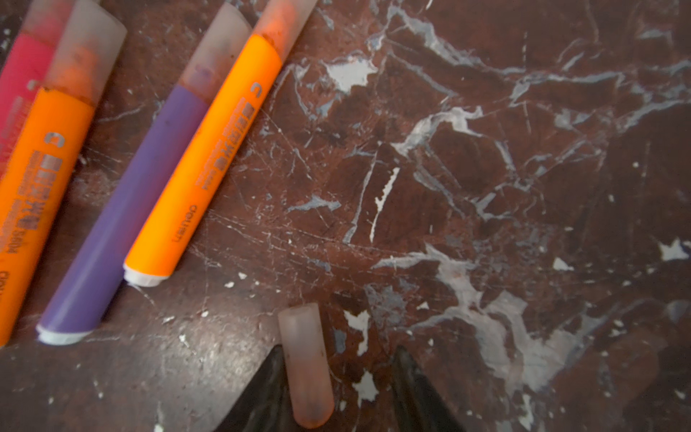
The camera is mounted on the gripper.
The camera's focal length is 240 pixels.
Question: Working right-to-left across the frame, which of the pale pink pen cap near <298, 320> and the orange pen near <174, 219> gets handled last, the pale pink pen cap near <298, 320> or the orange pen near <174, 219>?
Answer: the orange pen

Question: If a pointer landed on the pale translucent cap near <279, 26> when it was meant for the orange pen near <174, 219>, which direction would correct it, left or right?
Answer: left

